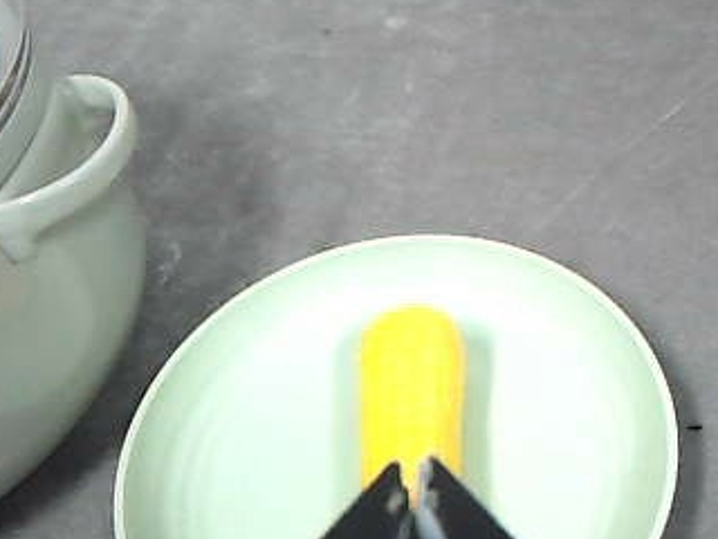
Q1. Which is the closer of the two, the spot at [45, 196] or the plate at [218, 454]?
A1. Closer: the spot at [45, 196]

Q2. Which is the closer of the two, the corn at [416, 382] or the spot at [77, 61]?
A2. Closer: the corn at [416, 382]

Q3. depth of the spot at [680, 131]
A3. The spot at [680, 131] sits about 47.4 cm away.

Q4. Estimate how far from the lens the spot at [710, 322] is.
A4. It's about 39.6 cm away.

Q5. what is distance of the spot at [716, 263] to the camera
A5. I'd estimate 41.5 cm.

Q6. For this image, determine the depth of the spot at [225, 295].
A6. Looks like 46.1 cm.

